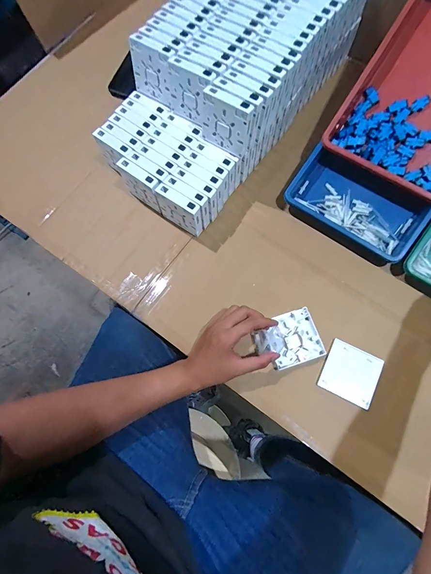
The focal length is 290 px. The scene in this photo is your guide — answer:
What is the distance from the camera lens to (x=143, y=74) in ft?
1.759

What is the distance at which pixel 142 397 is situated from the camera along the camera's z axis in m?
0.404

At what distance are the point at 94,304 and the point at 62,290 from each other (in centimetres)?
15.2

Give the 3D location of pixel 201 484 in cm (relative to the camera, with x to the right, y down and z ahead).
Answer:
(-2.0, 28.7, 42.6)

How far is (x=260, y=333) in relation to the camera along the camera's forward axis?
0.503 meters

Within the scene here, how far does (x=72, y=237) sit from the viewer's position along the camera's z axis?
1.935 ft

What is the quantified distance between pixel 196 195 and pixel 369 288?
0.361 m

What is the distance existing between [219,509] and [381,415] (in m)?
0.289

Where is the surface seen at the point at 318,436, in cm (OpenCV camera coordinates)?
(16.5, 23.8, 46.6)

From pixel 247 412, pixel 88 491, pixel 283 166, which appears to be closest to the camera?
pixel 88 491

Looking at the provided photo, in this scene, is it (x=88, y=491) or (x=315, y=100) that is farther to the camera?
(x=315, y=100)

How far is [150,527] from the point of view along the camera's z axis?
1.173 feet

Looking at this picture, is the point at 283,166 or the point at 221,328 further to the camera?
the point at 283,166

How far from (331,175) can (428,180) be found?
16.0 centimetres

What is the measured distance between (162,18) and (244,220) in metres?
0.370

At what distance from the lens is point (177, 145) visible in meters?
0.536

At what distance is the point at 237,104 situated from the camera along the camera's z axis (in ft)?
1.472

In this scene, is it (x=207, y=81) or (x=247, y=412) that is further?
(x=247, y=412)

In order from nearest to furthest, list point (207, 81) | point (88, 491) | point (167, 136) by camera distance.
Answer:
1. point (88, 491)
2. point (207, 81)
3. point (167, 136)

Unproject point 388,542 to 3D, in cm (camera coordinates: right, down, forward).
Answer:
(26.0, 38.4, 43.9)

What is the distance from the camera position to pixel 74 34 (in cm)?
75.3

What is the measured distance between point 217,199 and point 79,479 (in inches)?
18.57

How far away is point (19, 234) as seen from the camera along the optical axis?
4.583 ft
